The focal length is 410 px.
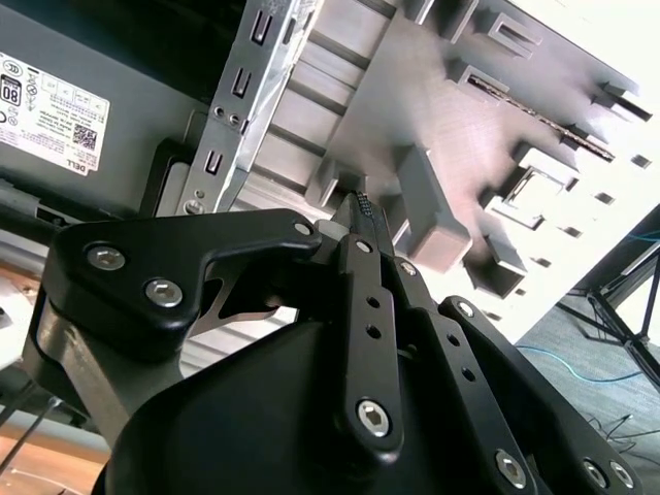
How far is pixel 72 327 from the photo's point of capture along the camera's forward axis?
7.4 centimetres

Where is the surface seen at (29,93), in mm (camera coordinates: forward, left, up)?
(182, 135, 68)

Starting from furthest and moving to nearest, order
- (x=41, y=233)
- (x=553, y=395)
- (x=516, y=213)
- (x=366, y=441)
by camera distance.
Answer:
(x=516, y=213) → (x=41, y=233) → (x=553, y=395) → (x=366, y=441)

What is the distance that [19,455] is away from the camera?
830 mm

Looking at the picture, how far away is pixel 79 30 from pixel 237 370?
0.188 metres

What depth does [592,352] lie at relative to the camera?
1600mm

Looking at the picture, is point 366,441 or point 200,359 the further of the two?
point 200,359

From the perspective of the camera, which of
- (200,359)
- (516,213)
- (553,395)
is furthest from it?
(200,359)

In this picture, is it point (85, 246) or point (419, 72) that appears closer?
point (85, 246)

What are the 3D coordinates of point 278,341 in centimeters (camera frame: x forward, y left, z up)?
(8.1, 1.0, -1.9)

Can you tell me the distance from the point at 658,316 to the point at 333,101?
5.024 feet

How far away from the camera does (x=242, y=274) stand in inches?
4.15

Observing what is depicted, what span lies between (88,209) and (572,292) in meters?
1.477

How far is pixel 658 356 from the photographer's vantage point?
142.4 cm

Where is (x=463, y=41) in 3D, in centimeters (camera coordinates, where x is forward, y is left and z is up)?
(29.9, -9.9, 14.9)

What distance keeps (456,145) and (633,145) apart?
0.490ft

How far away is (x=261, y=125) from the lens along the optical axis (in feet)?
1.096

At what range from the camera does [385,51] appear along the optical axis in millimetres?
305

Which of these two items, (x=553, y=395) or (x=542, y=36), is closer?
(x=553, y=395)

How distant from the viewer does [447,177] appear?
355 millimetres

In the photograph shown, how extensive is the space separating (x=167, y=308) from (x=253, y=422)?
0.025 metres

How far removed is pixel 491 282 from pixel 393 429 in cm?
35.7

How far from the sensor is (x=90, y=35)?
0.183 meters
